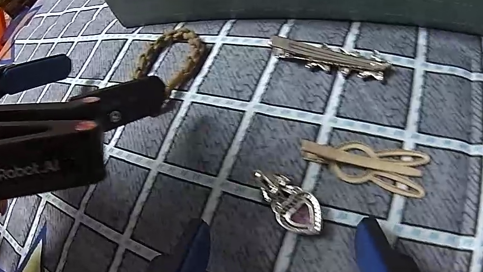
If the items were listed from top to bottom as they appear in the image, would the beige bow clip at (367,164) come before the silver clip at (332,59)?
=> No.
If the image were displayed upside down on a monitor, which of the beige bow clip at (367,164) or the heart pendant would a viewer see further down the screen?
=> The beige bow clip.
